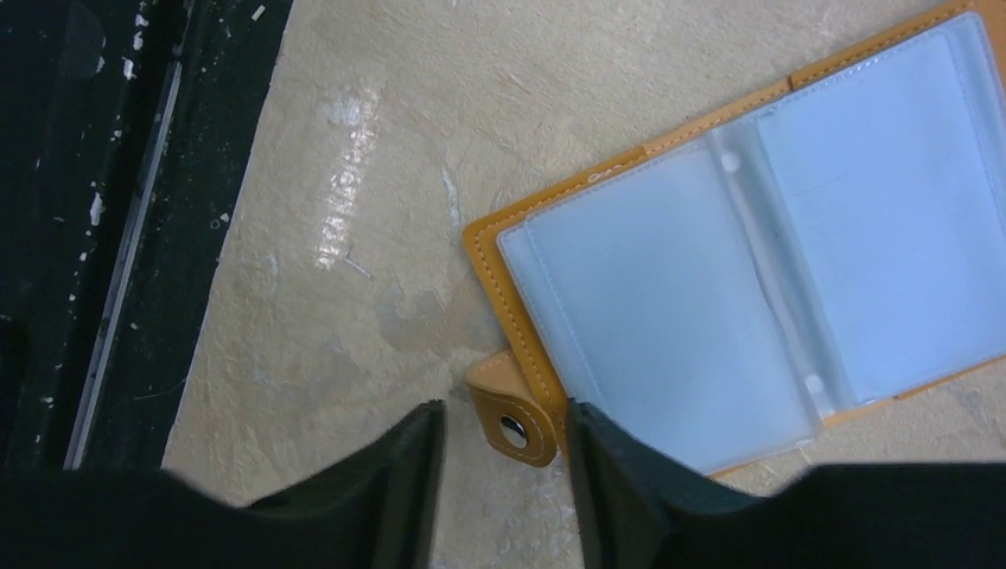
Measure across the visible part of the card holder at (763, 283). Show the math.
Real size ≈ 9.4 cm
Opposite edges: (733, 120), (864, 404)
Apparent size = √((864 − 733)² + (404 − 120)²) = 313 px
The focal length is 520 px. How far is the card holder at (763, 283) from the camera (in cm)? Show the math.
Depth = focal length × real size / apparent size = 520 × 9.4 / 313 = 15.6 cm
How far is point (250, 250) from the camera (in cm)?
16.0
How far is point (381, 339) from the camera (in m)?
0.16
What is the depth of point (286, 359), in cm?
16.7
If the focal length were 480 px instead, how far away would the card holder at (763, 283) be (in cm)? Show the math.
Depth = focal length × real size / apparent size = 480 × 9.4 / 313 = 14.4 cm
